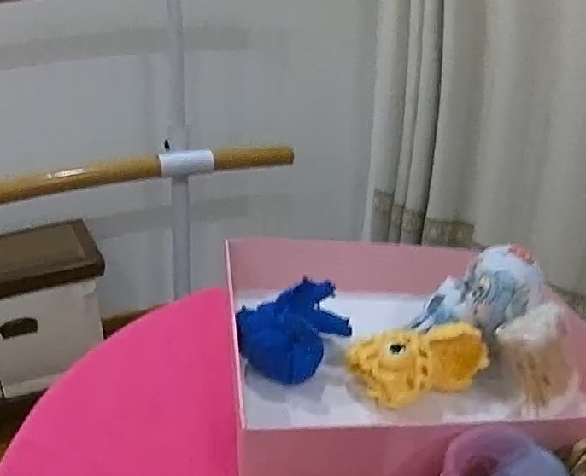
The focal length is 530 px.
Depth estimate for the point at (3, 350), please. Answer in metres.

roughly 1.169 metres

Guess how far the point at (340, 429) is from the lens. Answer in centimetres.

roughly 25.0 centimetres

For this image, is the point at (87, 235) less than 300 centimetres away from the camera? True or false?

true

